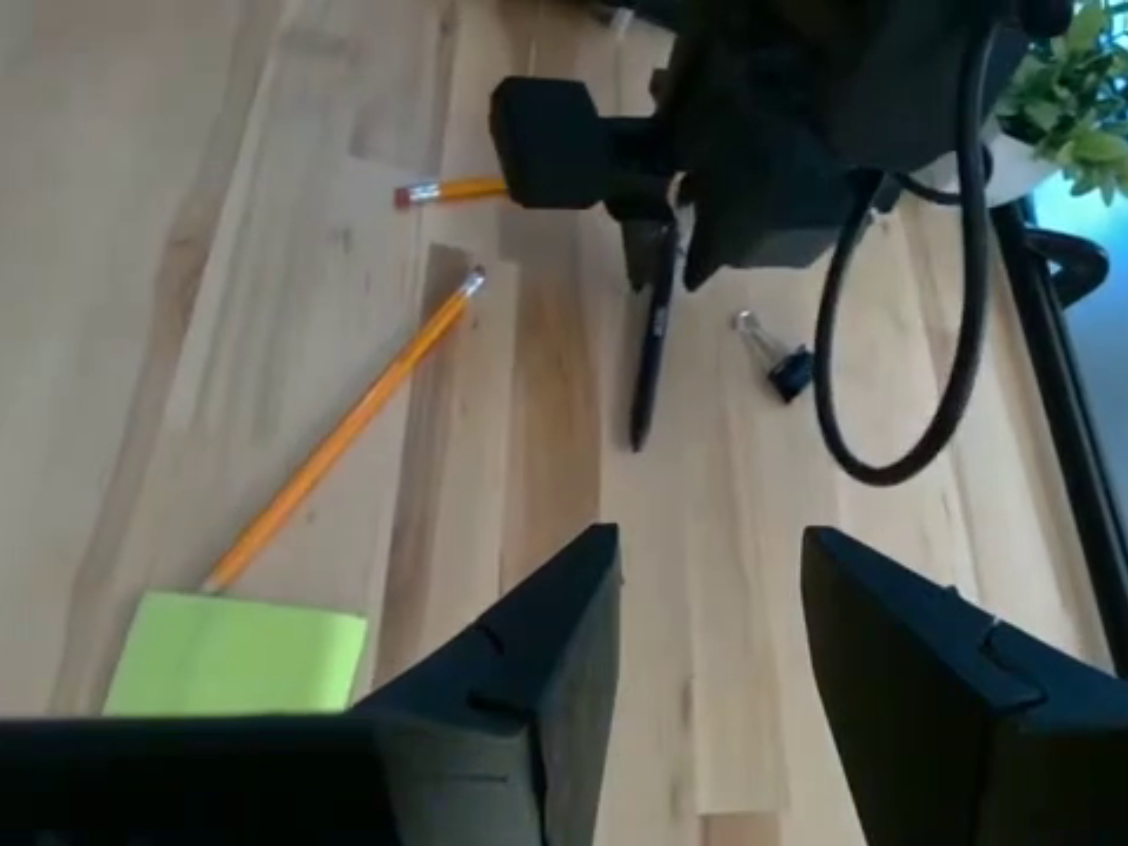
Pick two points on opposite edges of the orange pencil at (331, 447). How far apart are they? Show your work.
Actual size ≈ 18.2 cm
Endpoints: (208, 593), (482, 270)
Size in pixels = √((482 − 208)² + (593 − 270)²) = 424 px
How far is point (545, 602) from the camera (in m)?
0.080
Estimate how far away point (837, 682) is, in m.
0.091
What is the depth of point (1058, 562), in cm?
46.3
